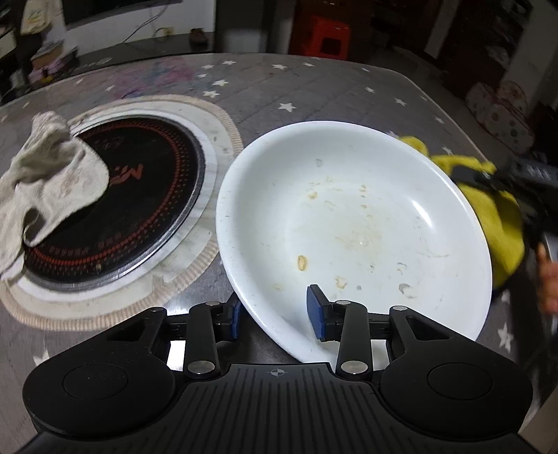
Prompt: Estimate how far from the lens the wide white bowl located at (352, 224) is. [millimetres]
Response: About 207 millimetres

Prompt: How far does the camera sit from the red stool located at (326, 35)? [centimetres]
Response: About 156.8 centimetres

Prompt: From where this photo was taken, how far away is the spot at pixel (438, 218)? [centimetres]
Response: About 20.4 centimetres

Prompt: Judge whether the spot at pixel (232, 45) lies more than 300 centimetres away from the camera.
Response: Nope

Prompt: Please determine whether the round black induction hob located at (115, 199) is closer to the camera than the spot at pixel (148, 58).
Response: Yep

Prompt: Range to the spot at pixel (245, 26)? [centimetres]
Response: About 156.9 centimetres

